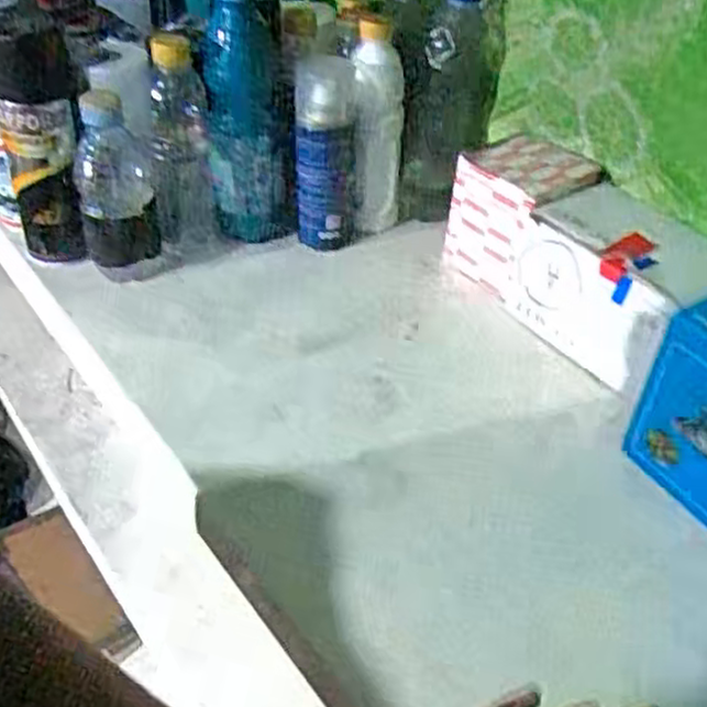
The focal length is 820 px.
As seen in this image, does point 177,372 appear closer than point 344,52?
Yes

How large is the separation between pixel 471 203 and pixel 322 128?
0.460 ft

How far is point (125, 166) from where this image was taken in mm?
657

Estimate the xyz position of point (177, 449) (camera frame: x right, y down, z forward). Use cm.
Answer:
(-12.2, 6.7, 56.5)

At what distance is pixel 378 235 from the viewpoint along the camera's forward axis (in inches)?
30.33

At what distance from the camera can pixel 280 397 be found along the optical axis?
616mm

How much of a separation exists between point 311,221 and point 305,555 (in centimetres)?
33.1

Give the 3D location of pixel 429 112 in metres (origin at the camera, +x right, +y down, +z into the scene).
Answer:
(0.068, -0.216, 0.737)

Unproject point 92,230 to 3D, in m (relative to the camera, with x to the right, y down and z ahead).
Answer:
(-0.216, -0.102, 0.674)

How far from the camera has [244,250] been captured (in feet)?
2.439

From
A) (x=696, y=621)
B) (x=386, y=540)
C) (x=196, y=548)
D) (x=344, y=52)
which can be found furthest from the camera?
(x=196, y=548)

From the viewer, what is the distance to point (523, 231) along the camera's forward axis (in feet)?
2.147

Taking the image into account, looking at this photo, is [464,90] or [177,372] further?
[464,90]

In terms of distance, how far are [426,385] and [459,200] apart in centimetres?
17.4

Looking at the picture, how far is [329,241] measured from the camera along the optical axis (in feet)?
2.461

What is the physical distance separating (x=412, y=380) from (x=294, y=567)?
18.7cm

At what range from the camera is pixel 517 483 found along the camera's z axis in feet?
1.845

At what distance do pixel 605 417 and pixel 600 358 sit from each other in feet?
0.162

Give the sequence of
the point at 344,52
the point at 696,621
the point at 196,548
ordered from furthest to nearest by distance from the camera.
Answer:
1. the point at 196,548
2. the point at 344,52
3. the point at 696,621

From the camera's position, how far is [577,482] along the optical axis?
55.9cm

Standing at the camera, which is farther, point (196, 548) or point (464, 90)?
point (196, 548)

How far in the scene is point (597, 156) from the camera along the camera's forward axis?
0.674 meters

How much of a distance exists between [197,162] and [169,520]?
56.1cm
